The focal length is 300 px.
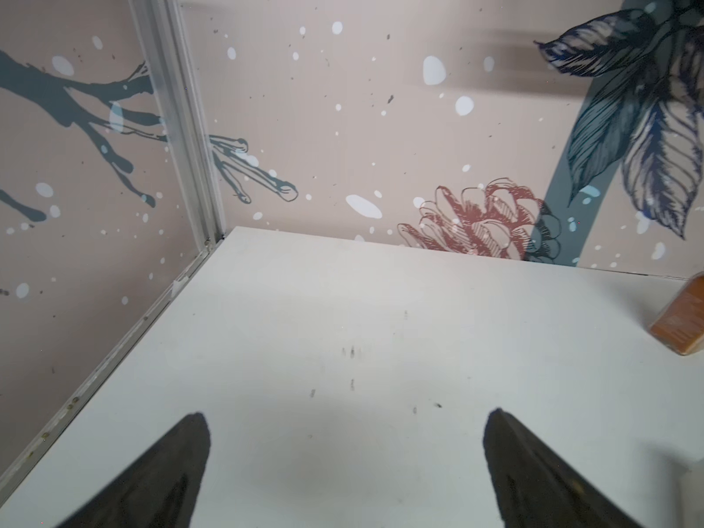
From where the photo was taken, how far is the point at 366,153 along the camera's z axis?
0.453 metres

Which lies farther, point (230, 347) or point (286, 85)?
point (286, 85)

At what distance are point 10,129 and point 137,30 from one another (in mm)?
195

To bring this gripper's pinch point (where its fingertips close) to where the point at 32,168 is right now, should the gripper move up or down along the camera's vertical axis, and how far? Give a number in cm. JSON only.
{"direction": "up", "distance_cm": 13.0}

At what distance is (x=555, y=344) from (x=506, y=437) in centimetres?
33.8

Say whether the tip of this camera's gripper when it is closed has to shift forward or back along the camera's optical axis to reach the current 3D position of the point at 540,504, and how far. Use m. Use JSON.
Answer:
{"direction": "back", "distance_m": 0.022}

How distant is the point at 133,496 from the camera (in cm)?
6.4

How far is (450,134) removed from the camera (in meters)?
0.429

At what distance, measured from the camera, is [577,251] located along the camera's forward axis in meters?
0.503

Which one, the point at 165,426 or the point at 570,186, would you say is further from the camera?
the point at 570,186

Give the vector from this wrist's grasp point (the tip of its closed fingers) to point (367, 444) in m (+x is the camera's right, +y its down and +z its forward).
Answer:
(0.015, 0.097, 0.163)

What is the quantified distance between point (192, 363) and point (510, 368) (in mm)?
337

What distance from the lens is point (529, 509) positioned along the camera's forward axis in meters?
0.080

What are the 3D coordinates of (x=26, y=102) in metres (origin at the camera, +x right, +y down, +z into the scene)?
(-0.285, -0.132, 0.249)

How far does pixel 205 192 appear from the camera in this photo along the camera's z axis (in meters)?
0.482

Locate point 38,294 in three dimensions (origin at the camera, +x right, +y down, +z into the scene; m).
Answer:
(-0.300, 0.027, 0.277)

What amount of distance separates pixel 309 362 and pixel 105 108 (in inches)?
13.76

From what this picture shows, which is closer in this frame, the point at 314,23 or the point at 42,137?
the point at 42,137

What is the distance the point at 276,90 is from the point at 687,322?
0.569 meters

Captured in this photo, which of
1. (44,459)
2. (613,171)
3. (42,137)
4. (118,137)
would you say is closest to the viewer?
(44,459)

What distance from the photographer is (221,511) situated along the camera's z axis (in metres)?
0.218

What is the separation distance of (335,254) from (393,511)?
31.3 cm

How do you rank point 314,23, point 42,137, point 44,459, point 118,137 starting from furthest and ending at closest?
point 314,23, point 118,137, point 42,137, point 44,459

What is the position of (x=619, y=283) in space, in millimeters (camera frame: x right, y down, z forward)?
(403, 27, 456)

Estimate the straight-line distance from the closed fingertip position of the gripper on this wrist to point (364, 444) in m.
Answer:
0.189

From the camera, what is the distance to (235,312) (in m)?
0.364

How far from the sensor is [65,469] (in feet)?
0.751
